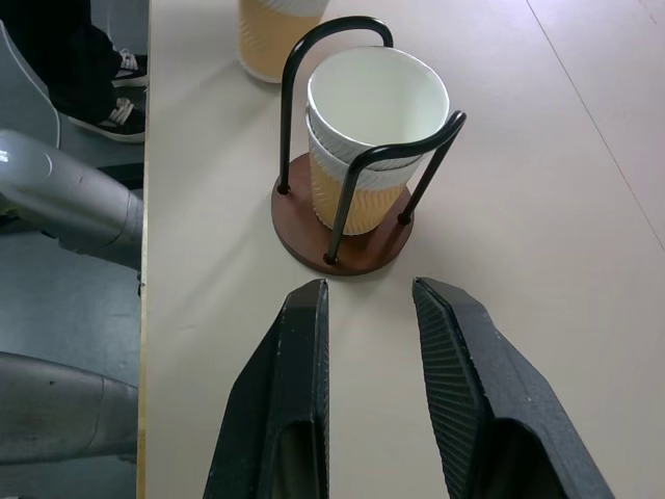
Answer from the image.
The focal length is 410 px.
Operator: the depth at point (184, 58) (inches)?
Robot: Approx. 14.0 in
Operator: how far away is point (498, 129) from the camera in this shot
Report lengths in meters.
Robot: Approx. 0.364 m
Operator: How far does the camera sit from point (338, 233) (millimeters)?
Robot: Approx. 245 mm
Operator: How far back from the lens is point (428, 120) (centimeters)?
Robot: Approx. 22.4 cm
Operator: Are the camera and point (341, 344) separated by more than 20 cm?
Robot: Yep
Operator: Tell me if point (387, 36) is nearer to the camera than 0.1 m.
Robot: Nope
